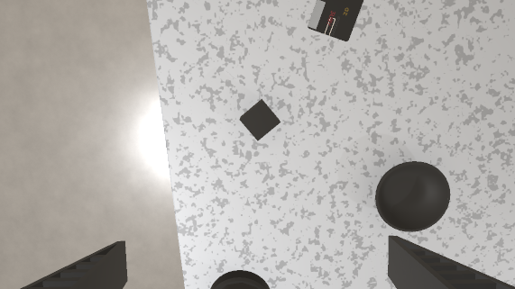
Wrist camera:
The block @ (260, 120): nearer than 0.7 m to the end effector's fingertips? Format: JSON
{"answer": true}
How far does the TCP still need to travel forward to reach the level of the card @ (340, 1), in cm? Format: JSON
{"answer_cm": 30.2}
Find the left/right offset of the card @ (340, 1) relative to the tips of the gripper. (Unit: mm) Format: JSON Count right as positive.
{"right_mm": 105}
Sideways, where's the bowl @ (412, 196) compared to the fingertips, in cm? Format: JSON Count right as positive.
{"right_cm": 20.9}
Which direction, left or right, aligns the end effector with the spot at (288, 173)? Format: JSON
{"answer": "right"}
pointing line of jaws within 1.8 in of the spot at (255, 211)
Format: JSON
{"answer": false}
